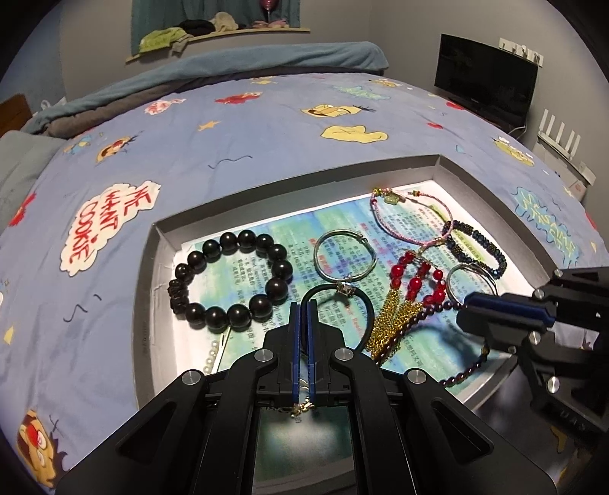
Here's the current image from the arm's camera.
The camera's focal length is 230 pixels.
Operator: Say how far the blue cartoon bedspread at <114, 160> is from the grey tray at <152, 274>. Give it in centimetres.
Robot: 36.4
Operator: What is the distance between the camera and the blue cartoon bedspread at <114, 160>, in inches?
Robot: 12.3
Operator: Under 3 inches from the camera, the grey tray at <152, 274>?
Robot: No
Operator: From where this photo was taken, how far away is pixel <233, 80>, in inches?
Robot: 28.7
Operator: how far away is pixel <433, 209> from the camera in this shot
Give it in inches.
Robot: 8.0
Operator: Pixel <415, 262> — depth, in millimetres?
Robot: 165
